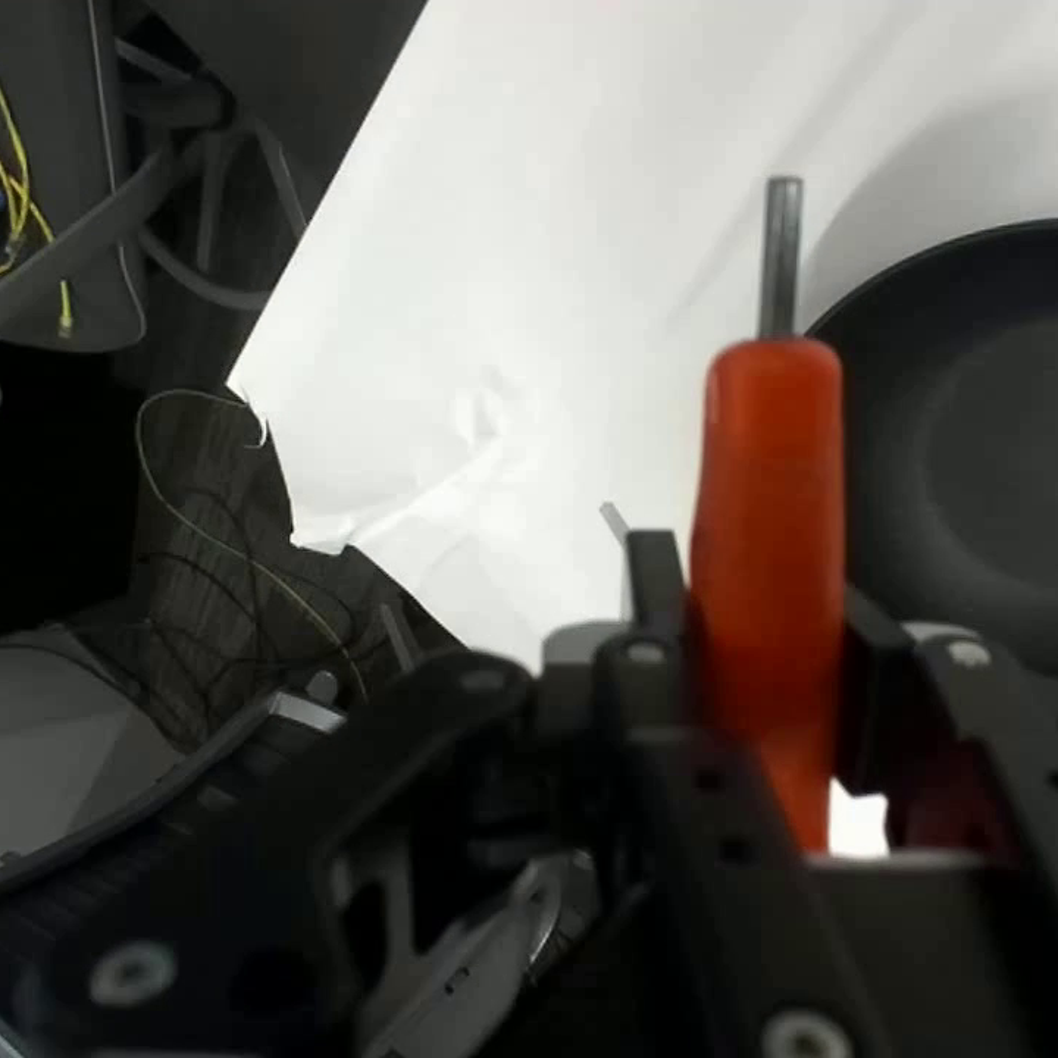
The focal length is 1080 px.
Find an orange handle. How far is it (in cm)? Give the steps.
Pixel: (767, 516)
Edge pixels: (691, 594), (841, 594)
Size in the image = 841 - 691 = 150 px
Actual size ~ 2.0 cm
Distance = focal length * actual size / size in the image = 1080 * 2.0 / 150 = 14.4 cm
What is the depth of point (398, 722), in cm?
11.2
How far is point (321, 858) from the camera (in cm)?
9.1
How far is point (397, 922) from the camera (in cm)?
10.4
